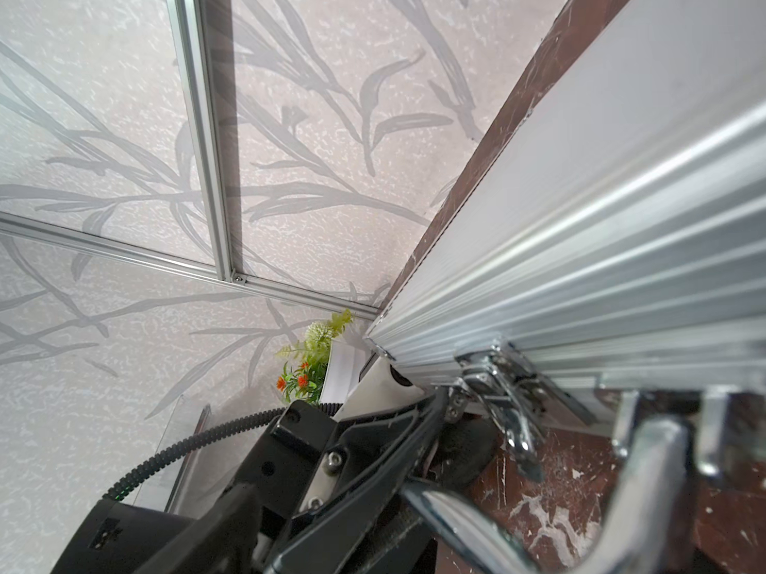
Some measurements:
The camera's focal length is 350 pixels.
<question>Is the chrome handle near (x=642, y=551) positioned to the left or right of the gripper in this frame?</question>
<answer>Right</answer>
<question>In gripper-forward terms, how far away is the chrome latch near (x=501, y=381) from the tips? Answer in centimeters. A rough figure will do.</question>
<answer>2 cm</answer>
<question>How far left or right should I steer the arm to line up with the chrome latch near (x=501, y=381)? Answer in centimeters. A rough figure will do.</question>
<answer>Right by 2 cm</answer>
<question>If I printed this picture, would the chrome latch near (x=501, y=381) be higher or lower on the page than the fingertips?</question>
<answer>Higher</answer>
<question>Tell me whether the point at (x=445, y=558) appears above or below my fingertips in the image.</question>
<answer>Below</answer>
